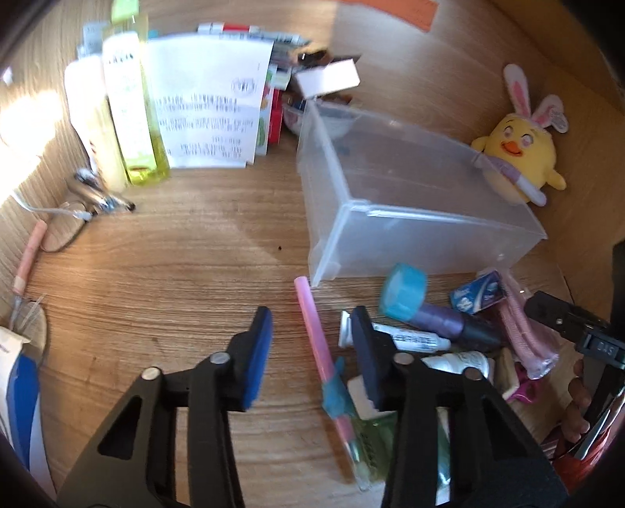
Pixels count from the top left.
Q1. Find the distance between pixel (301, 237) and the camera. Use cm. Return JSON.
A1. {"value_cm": 19.6}

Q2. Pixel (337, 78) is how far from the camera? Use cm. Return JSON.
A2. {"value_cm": 22.7}

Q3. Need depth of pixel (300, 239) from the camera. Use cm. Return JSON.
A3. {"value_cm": 19.5}

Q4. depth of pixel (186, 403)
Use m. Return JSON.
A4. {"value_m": 0.062}

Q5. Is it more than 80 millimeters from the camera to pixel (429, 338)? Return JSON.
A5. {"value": true}

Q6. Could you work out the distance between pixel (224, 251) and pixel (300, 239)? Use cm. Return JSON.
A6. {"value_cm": 6.2}

